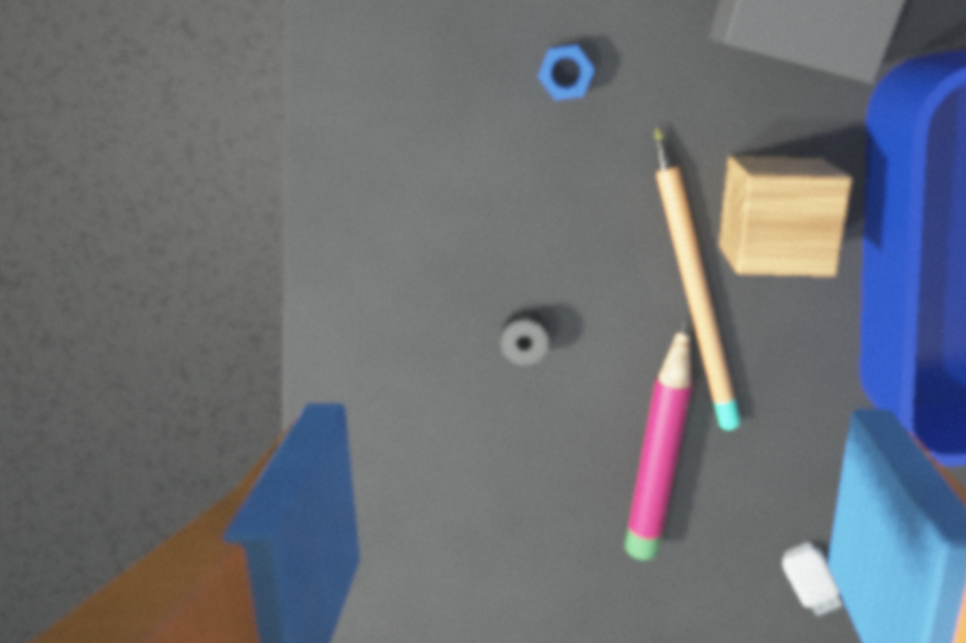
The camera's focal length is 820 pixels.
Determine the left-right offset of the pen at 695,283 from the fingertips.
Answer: Close to 0.052 m right.
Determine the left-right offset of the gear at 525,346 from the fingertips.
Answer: Close to 0.022 m left.
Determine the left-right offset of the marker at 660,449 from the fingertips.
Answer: Close to 0.040 m right.
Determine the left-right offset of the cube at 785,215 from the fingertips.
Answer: Close to 0.080 m right.
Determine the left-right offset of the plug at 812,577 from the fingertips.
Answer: Close to 0.122 m right.
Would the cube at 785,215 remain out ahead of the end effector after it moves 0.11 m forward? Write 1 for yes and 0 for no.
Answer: 1
